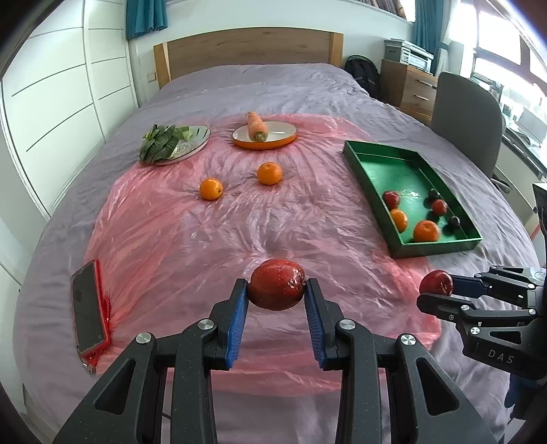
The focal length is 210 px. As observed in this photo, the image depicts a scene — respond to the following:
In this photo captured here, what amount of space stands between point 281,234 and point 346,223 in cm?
9.8

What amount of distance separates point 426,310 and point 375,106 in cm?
106.5

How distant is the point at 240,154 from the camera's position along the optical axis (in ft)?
1.464

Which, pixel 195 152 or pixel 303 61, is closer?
pixel 195 152

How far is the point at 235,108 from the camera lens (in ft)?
2.243

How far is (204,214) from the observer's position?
12.55 inches

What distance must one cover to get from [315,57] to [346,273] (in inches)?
71.69

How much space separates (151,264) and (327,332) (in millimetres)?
263

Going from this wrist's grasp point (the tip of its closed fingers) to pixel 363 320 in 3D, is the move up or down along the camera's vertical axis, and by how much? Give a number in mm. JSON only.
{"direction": "down", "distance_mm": 65}

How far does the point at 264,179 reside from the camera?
1.207 ft

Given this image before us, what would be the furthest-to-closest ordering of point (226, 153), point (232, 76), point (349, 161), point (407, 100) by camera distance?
point (407, 100)
point (232, 76)
point (226, 153)
point (349, 161)

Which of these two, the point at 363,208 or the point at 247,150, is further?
the point at 247,150

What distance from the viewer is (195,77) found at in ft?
3.509

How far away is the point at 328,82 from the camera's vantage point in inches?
42.31

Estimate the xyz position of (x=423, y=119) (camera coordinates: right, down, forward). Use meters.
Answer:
(1.354, -1.018, 1.357)

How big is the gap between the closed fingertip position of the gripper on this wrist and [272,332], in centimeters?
10.1

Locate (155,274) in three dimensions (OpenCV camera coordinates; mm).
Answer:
(-160, 59, 245)

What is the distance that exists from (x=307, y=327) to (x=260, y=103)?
2.677 feet

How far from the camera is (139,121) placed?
70.9 cm

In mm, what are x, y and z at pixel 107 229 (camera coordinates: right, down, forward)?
(-299, -3, 288)

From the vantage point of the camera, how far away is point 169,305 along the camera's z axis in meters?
0.220

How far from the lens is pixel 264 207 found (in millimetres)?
330

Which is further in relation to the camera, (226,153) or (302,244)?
(226,153)

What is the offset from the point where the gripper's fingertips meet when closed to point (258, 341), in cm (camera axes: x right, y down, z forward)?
(-1.7, 8.0, 6.5)

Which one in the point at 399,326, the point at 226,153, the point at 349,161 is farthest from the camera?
the point at 226,153

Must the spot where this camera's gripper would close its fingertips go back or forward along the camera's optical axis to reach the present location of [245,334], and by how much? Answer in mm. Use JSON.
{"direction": "forward", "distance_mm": 70}

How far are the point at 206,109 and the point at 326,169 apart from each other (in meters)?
0.610
